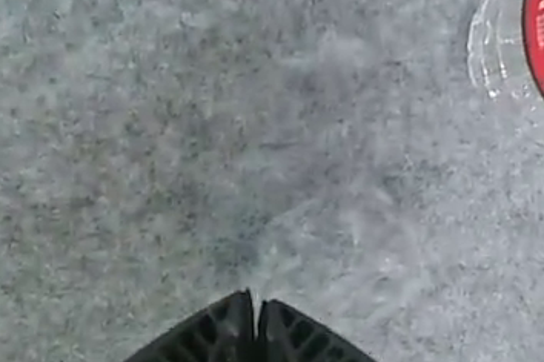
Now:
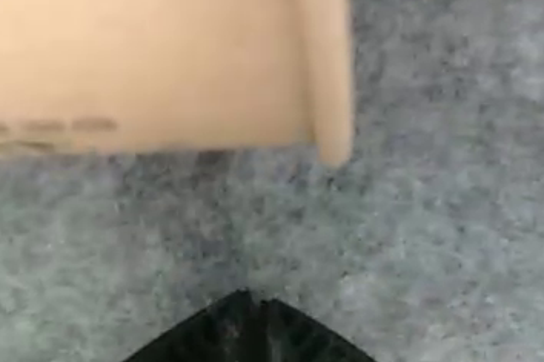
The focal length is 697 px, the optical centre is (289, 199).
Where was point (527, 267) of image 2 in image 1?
[80, 311]
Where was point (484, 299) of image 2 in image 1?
[56, 341]
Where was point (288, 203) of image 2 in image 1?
out of view
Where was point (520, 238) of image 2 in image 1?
[67, 293]
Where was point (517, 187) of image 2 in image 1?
[53, 260]
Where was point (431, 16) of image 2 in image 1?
out of view
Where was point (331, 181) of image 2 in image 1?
out of view
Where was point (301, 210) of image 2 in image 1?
out of view
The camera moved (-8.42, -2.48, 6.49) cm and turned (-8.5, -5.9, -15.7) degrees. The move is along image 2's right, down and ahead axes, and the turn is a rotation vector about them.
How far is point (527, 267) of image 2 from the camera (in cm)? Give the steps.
Match in image 1: (80, 311)
Lens distortion: small
Corrected for the turn = (80, 311) rotated by (8.5, 5.9, 15.7) degrees = (149, 157)
Shift in x = 149 - 527 = -378 px
Pixels from centre = 149 - 289 = -140 px
Depth = (focal length * move right - pixels from centre * move ahead) / shift = (697 * (-8.42) - (-140) * 6.49) / (-378) = (-5868.74 - (-908.6)) / (-378) = -4960.14 / (-378) = 13.1 cm
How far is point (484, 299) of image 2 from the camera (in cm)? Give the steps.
Match in image 1: (56, 341)
Lens distortion: small
Corrected for the turn = (56, 341) rotated by (8.5, 5.9, 15.7) degrees = (121, 179)
Shift in x = 121 - 484 = -363 px
Pixels from centre = 121 - 289 = -168 px
Depth = (focal length * move right - pixels from centre * move ahead) / shift = (697 * (-8.42) - (-168) * 6.49) / (-363) = (-5868.74 - (-1090.32)) / (-363) = -4778.42 / (-363) = 13.2 cm
